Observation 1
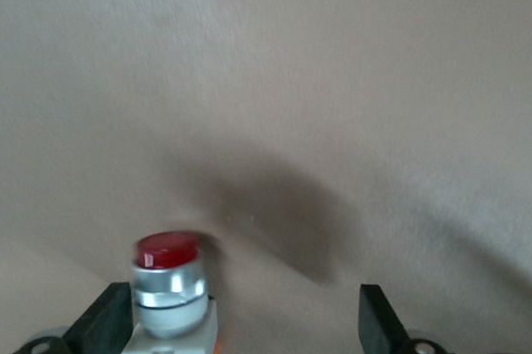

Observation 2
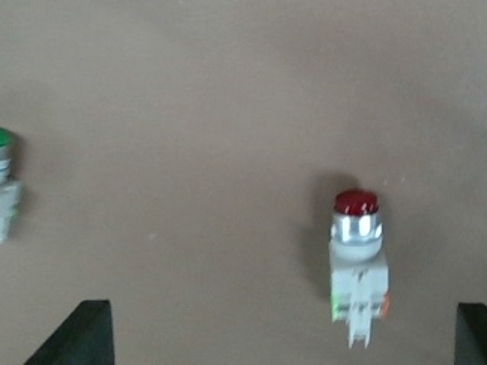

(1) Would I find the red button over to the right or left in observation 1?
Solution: left
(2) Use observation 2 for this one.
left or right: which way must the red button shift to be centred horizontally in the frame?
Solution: left
